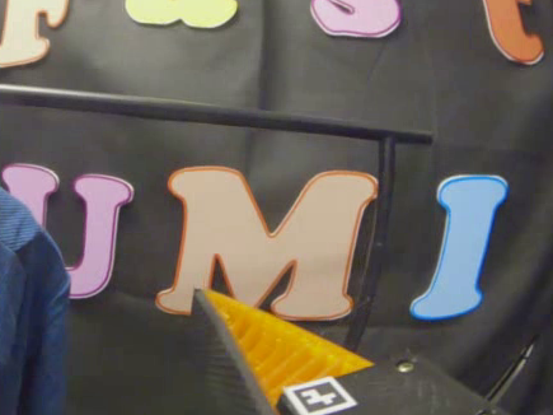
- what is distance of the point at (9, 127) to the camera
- The camera is 27.6 inches from the point at (9, 127).
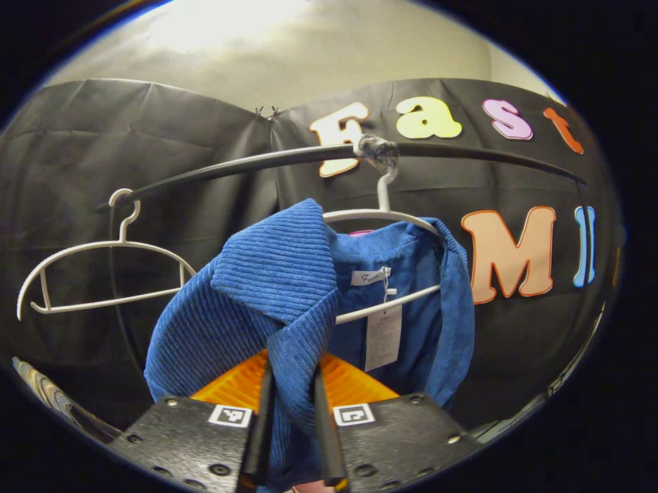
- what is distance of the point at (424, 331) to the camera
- The camera is 9.4 inches from the point at (424, 331).
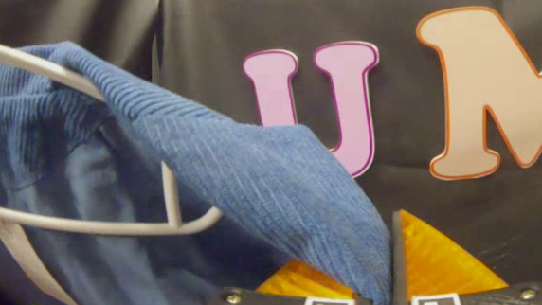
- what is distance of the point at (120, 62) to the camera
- The camera is 26.9 inches from the point at (120, 62).
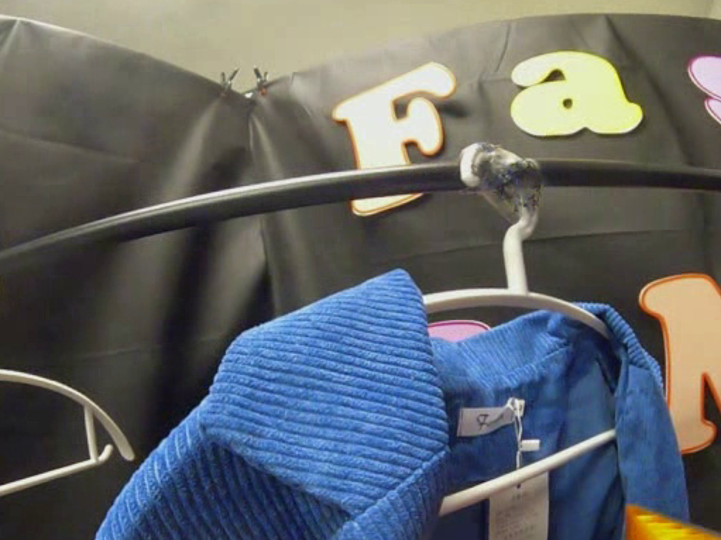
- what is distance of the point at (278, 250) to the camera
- The camera is 37.6 inches from the point at (278, 250).
